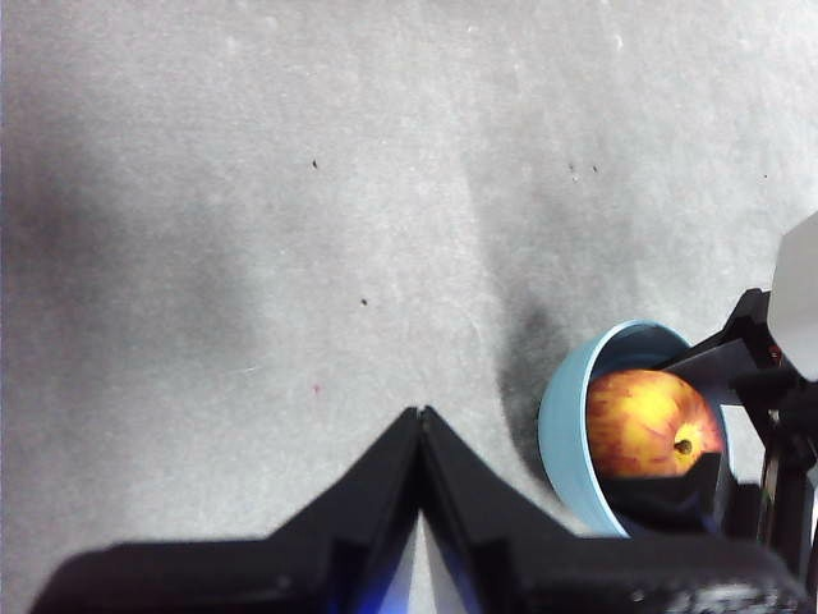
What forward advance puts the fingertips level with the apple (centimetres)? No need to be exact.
13 cm

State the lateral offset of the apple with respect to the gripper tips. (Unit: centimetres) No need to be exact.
right: 11 cm

